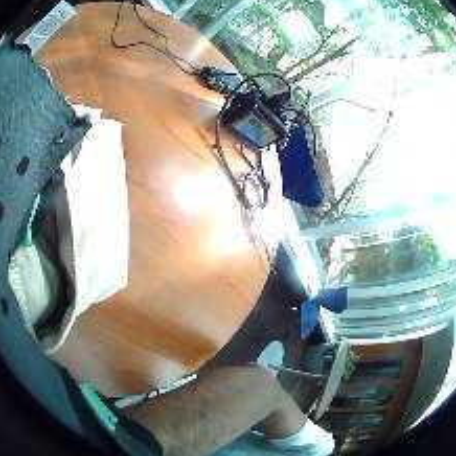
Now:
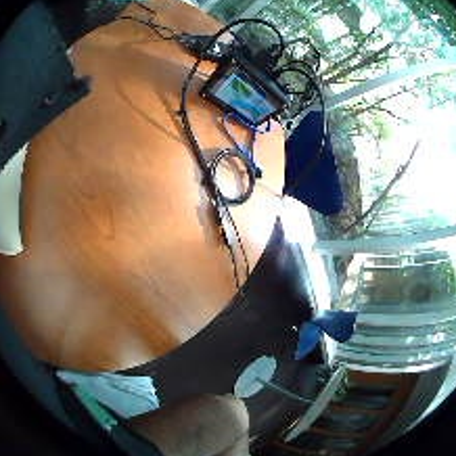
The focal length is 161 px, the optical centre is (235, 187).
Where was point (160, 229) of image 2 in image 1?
[223, 238]
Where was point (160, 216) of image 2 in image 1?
[221, 229]
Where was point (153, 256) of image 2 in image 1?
[223, 258]
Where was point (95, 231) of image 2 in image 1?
[184, 251]
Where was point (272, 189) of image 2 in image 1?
[277, 194]
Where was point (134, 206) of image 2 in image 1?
[205, 225]
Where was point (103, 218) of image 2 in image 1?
[188, 239]
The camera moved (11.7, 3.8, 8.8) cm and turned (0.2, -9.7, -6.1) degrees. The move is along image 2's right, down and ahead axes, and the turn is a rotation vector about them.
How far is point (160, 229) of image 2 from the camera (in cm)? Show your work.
Match in image 1: (223, 238)
Lens distortion: too large to triangulate
Depth by eye ≈ 19.8 cm
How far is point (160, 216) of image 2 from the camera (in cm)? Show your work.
Match in image 1: (221, 229)
Lens distortion: too large to triangulate
Depth by eye ≈ 20.3 cm
